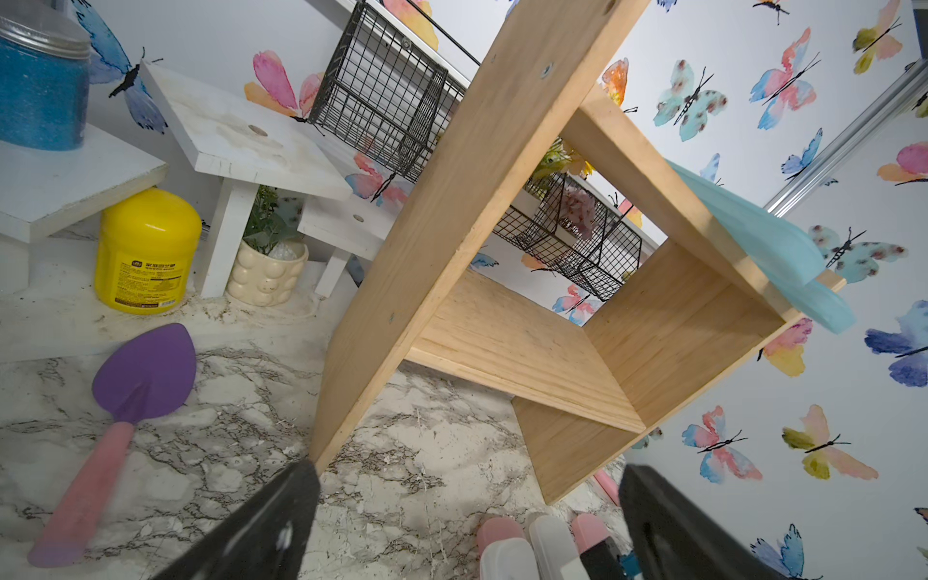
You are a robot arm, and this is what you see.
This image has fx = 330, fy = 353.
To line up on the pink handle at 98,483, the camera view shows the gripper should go down.
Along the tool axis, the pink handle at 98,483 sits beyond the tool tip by 99 millimeters.
